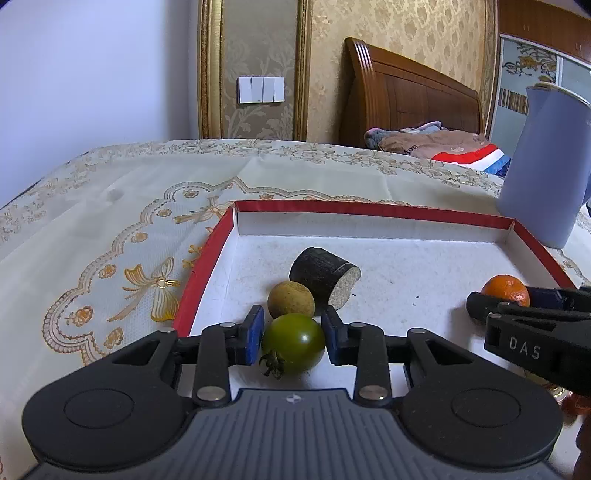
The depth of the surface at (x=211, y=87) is 27.7 in.
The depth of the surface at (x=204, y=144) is 20.8 in.
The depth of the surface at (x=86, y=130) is 23.6 in.
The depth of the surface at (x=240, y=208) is 9.3 in.
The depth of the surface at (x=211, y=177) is 14.9 in.
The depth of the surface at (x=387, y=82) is 42.2 in.
